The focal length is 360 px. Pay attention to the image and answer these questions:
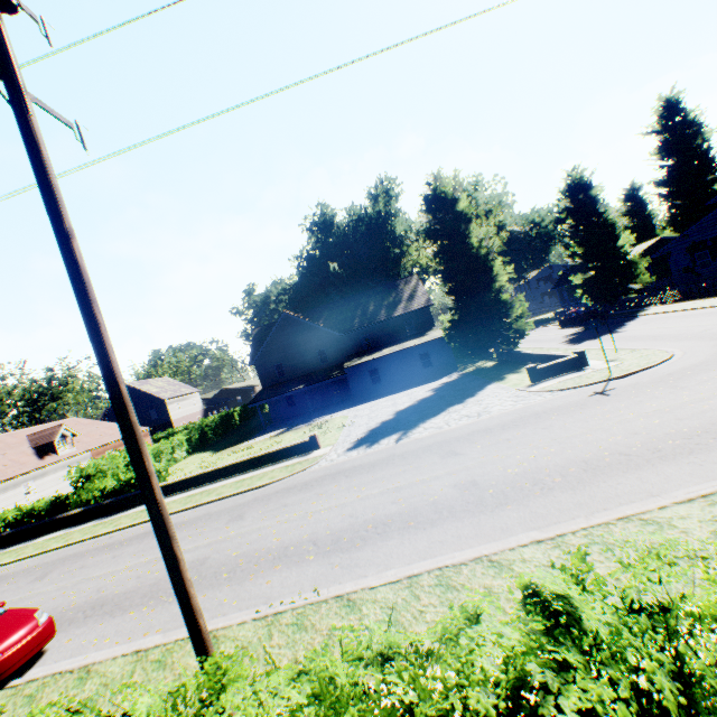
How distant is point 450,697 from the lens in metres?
2.64

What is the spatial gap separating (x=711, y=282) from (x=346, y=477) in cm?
3178

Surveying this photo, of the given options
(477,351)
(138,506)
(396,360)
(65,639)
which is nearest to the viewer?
(65,639)

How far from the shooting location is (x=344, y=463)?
1548 cm

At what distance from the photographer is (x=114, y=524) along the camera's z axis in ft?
57.1

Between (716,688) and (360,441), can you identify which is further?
(360,441)

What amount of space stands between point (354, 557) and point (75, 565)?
1258 cm

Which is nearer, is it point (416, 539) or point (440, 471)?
point (416, 539)

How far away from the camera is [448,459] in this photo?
473 inches

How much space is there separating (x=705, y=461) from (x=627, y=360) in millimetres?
11137

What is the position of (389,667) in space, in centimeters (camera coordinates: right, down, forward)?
(27, 272, 316)

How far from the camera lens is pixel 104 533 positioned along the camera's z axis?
1661cm

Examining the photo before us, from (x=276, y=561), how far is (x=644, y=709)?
811 centimetres

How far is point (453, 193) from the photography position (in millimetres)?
27672

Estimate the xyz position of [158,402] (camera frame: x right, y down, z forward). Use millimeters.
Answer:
(-31534, 6978, 56531)

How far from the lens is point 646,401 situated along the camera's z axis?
37.6ft

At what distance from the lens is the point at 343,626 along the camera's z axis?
3.56 metres

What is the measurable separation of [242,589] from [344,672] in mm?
6224

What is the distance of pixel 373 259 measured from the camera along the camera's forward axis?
160 feet

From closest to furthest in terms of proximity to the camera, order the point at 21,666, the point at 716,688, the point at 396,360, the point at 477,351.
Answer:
1. the point at 716,688
2. the point at 21,666
3. the point at 477,351
4. the point at 396,360

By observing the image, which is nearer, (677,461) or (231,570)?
(677,461)

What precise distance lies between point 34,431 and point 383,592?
49.2m

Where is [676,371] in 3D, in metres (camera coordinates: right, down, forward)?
(11.90, 0.48, 13.44)
